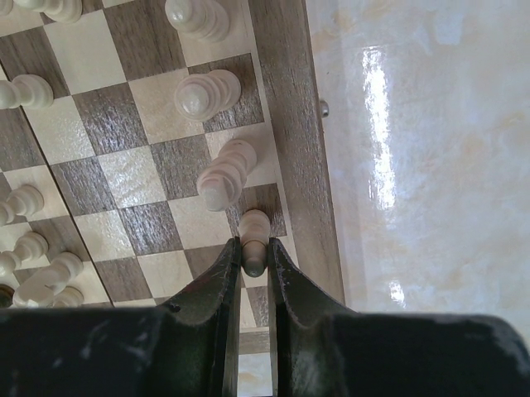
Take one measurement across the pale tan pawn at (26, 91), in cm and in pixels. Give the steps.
Physical span ≈ 1.5 cm
Edges: (26, 74), (26, 107)
Apparent span = 107 − 74 = 33 px
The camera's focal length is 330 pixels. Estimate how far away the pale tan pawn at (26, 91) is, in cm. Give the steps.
Depth = focal length × physical span ÷ apparent span = 330 × 1.5 ÷ 33 = 15.0 cm
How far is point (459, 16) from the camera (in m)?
0.150
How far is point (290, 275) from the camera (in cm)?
9.9
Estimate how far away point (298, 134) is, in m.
0.154
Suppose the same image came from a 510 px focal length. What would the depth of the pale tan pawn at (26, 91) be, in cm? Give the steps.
Depth = focal length × physical span ÷ apparent span = 510 × 1.5 ÷ 33 = 23.2 cm
